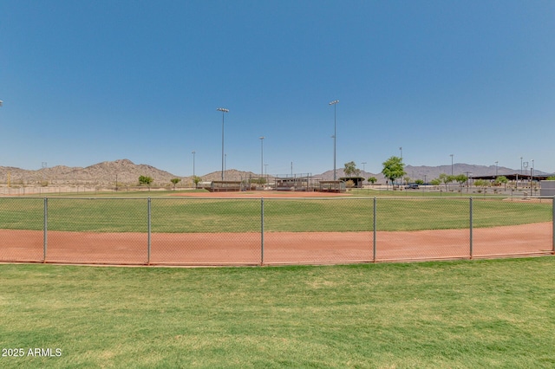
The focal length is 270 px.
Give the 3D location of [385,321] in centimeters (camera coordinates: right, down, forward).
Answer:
(174, 221, 434)

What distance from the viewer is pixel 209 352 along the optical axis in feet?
11.6

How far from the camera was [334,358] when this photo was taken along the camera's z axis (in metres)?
3.40

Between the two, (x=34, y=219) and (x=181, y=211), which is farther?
(x=181, y=211)

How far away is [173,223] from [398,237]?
12529 mm

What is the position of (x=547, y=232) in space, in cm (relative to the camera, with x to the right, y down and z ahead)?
(1292, 230, 1290)

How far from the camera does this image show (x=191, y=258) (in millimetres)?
8594

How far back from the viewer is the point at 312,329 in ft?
13.4

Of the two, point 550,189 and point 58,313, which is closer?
point 58,313

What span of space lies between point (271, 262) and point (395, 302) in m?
3.63

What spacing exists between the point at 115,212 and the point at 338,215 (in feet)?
58.9

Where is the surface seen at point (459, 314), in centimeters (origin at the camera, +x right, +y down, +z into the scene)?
(307, 221, 456)

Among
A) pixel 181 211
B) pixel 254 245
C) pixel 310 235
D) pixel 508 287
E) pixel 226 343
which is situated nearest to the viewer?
pixel 226 343

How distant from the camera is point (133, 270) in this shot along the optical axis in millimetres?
7234

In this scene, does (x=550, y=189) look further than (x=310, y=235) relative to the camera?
Yes

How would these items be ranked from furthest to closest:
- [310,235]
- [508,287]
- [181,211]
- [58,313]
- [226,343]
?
[181,211], [310,235], [508,287], [58,313], [226,343]

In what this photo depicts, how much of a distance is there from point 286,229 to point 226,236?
3.39m

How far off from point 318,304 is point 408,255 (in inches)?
207

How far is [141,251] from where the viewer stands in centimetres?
947

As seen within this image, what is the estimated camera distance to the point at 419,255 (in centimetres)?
873

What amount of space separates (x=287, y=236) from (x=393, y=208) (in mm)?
18154

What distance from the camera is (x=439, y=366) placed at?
3.29 m

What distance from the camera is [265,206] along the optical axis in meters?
27.2
